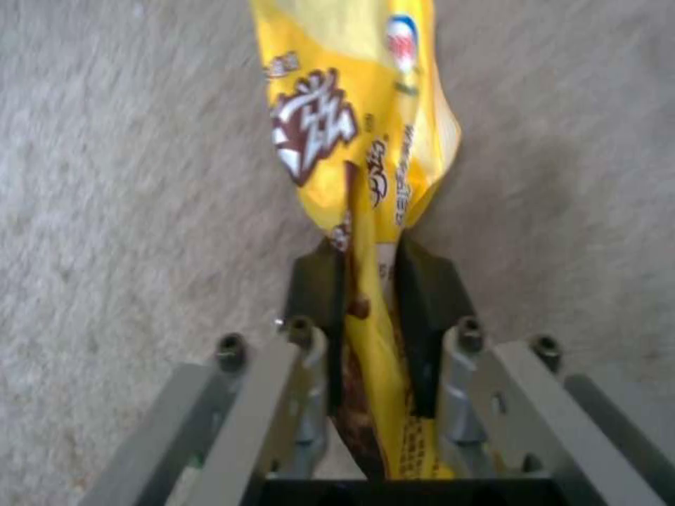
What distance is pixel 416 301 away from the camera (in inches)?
4.05

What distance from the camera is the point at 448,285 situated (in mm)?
102

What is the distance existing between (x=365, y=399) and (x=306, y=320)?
3.1cm

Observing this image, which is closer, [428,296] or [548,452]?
[548,452]

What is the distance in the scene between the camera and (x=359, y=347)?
0.349 ft

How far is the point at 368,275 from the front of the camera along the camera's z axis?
0.362ft

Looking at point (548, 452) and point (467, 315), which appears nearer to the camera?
point (548, 452)

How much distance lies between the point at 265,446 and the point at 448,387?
50 mm

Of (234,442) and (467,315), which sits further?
(467,315)

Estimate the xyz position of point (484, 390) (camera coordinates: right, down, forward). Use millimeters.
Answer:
(34, 24, 78)

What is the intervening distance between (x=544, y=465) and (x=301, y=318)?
57 millimetres

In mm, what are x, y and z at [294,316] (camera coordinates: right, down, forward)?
(-12, 13, 91)

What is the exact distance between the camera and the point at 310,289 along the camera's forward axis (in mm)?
101

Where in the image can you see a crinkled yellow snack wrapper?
(358, 148)

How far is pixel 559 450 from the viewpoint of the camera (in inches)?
2.26

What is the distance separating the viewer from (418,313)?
0.101 m

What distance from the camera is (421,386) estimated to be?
0.325 feet
